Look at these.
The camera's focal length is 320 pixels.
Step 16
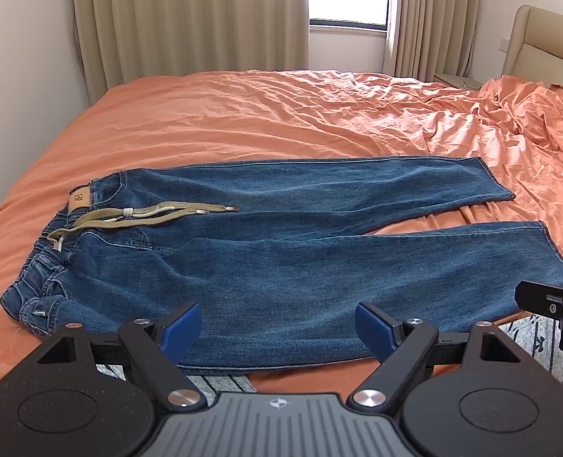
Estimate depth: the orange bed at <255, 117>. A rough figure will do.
The orange bed at <255, 117> appears at a camera distance of 80 cm.
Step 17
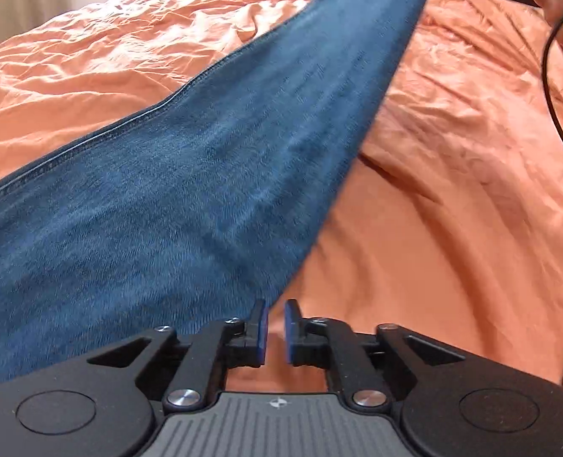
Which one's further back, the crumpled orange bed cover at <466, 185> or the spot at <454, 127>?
Between the crumpled orange bed cover at <466, 185> and the spot at <454, 127>, the object deeper in the scene is the spot at <454, 127>.
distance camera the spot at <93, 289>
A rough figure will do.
Looking through the camera, the spot at <93, 289> is about 16 cm away.
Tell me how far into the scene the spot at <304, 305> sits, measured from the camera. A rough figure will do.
The spot at <304, 305> is at a depth of 17 cm.
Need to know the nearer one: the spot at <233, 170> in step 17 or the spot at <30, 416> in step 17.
Between the spot at <233, 170> in step 17 and the spot at <30, 416> in step 17, the one more in the foreground is the spot at <30, 416> in step 17.
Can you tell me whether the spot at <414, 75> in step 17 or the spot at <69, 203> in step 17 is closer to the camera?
Of the two, the spot at <414, 75> in step 17 and the spot at <69, 203> in step 17, the one nearest the camera is the spot at <69, 203> in step 17.
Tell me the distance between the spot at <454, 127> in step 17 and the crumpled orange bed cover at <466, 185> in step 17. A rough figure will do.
The Euclidean distance from the spot at <454, 127> in step 17 to the crumpled orange bed cover at <466, 185> in step 17 measures 13 cm.
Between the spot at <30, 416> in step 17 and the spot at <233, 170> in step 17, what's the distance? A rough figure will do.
Going straight from the spot at <30, 416> in step 17 to the spot at <233, 170> in step 17 covers 21 cm.
